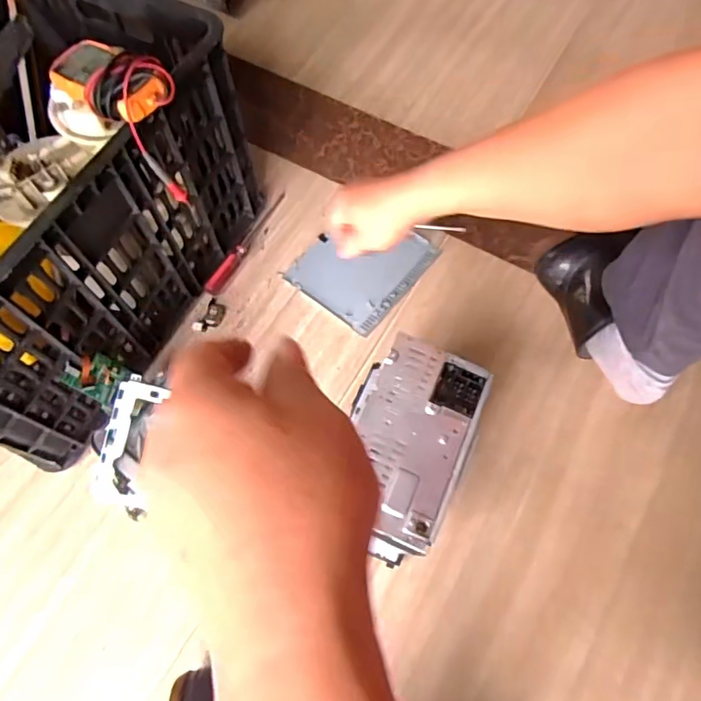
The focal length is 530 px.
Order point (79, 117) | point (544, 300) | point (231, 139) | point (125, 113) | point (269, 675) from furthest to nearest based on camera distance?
point (544, 300), point (231, 139), point (79, 117), point (125, 113), point (269, 675)

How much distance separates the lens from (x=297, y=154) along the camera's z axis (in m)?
0.86

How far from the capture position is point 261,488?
150mm

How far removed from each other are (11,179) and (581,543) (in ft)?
2.44

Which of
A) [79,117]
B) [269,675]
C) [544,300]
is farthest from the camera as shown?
[544,300]

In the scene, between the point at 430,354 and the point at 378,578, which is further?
the point at 378,578

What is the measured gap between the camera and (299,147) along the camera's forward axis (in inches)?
33.82

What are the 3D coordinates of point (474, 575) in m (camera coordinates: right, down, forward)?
(0.145, 0.263, 0.614)

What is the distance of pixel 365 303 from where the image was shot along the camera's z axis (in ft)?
2.48

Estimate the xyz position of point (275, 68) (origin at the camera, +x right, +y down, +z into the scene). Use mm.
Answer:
(-132, -499, 962)

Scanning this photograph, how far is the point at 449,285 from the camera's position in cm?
75.9

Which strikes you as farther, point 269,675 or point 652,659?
point 652,659

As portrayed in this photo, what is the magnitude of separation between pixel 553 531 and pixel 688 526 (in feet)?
0.53

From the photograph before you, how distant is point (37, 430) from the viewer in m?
0.60

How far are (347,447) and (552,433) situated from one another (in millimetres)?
564

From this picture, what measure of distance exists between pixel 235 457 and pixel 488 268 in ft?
2.21

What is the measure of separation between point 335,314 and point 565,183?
0.42 metres

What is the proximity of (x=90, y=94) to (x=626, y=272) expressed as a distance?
0.56 m

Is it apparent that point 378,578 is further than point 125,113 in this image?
Yes

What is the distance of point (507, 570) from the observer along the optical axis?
61.6cm

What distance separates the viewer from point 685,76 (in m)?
0.29

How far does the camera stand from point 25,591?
0.67 meters

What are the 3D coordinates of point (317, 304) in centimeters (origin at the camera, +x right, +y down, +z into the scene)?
(-4.6, -6.4, 75.5)
